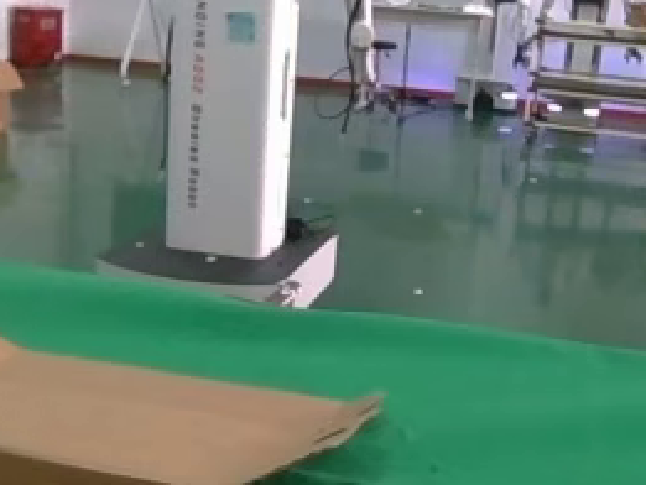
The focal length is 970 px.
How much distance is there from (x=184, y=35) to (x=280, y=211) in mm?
544

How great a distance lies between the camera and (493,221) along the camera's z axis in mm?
4226

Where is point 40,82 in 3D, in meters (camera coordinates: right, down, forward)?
(-1.846, -1.047, 6.540)

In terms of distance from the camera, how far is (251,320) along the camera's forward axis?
0.799 meters

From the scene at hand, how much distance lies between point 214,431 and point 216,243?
7.034 ft

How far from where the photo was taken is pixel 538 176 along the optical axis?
5029 millimetres

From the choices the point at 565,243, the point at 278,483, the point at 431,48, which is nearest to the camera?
the point at 278,483

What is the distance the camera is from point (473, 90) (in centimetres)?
634.1

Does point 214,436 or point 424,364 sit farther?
point 424,364

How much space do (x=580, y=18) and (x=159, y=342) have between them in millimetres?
5610

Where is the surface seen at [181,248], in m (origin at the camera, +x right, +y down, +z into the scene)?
(-0.385, 0.018, 2.712)

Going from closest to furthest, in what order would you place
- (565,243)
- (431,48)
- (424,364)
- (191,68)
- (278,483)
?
(278,483) → (424,364) → (191,68) → (565,243) → (431,48)

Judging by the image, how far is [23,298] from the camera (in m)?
0.815

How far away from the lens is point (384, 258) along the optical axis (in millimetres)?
3654

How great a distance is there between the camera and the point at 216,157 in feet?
8.614

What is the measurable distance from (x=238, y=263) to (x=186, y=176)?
0.273 meters

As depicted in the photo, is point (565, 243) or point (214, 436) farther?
point (565, 243)

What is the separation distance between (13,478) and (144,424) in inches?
4.23

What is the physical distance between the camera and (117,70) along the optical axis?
7058 mm

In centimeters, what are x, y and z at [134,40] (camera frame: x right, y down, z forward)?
(-131.6, -141.9, 697.5)

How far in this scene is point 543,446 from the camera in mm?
596

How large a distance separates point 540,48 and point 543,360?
5.450 meters

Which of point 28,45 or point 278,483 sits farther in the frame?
point 28,45
